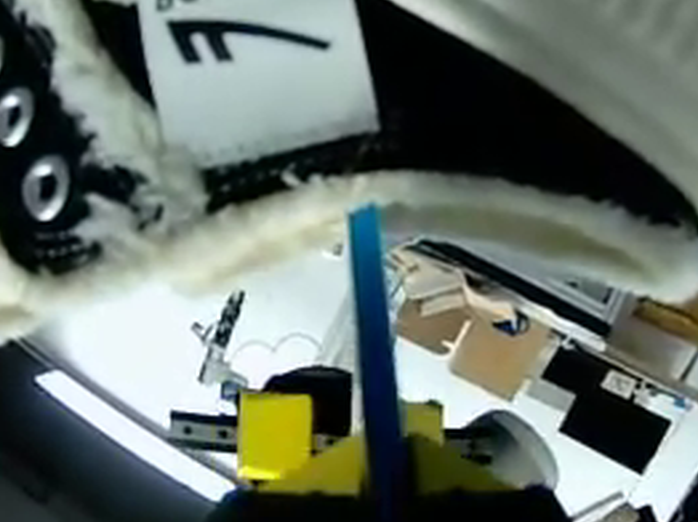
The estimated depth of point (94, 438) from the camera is 138.3 in.
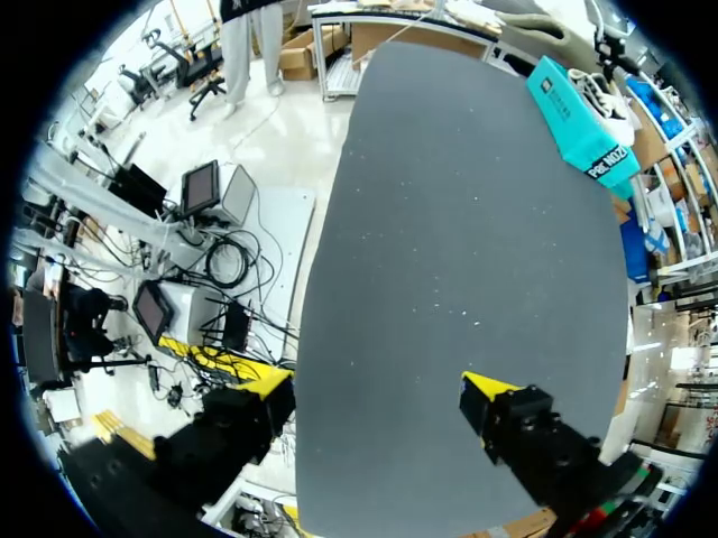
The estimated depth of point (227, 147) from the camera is 44.4 in.
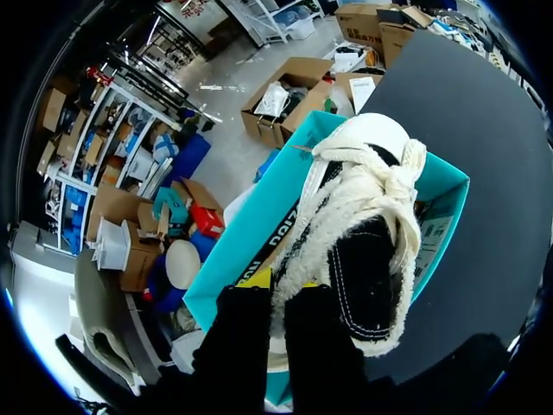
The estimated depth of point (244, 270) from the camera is 11.4 in.
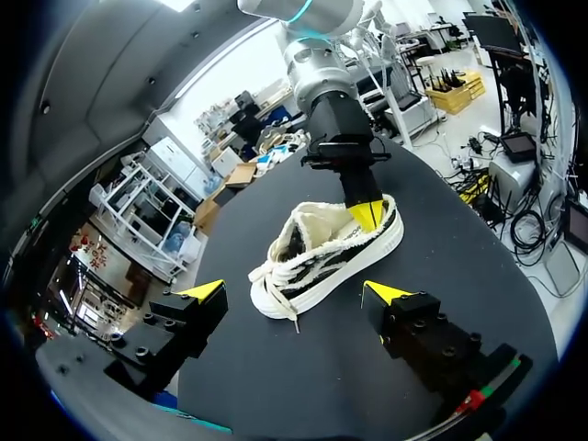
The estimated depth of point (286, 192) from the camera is 21.3 in.
